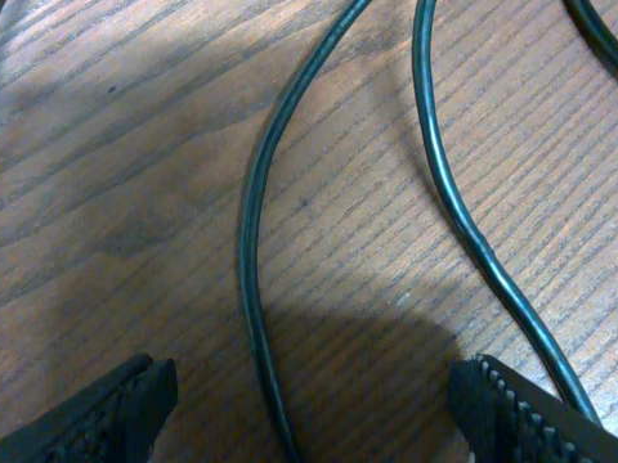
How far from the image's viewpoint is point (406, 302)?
0.105m

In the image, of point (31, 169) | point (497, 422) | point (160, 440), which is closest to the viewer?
point (497, 422)

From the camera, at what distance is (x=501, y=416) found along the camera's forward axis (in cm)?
7.9

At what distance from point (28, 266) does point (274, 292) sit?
69 millimetres

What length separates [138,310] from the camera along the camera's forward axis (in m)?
0.110

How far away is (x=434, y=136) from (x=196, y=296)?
0.076 meters

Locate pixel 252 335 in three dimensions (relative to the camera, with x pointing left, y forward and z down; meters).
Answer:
(0.014, 0.105, 0.026)

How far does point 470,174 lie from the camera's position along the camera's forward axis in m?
0.113

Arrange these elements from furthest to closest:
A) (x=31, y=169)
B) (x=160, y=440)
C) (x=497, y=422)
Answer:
(x=31, y=169), (x=160, y=440), (x=497, y=422)

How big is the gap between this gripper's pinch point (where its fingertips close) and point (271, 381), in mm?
12

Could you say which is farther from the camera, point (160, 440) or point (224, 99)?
point (224, 99)

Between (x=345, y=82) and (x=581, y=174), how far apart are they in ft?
0.228

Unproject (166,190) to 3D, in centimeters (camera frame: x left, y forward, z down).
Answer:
(4.0, 11.8, -1.1)

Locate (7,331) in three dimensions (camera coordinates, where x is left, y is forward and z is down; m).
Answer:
(0.080, 0.111, 0.026)

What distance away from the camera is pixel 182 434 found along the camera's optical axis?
0.101m

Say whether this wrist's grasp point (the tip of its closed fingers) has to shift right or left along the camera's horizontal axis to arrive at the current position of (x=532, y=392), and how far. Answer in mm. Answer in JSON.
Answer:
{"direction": "right", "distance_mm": 39}

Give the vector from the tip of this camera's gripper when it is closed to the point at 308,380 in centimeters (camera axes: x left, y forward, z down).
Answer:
(0.1, 0.7, 0.3)

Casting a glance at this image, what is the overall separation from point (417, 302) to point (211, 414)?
0.190ft

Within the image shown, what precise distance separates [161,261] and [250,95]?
5.4 cm

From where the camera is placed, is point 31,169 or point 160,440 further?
point 31,169

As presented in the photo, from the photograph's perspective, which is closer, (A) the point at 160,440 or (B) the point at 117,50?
(A) the point at 160,440

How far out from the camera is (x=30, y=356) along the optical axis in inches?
4.28

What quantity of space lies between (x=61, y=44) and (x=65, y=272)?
7.5 cm

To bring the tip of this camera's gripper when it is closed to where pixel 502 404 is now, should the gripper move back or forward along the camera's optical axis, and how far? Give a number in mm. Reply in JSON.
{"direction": "back", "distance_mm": 17}

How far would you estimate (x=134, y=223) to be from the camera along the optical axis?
4.57 inches

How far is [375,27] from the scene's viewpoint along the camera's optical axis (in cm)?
12.7

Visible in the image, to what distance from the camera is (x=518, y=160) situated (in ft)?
0.370
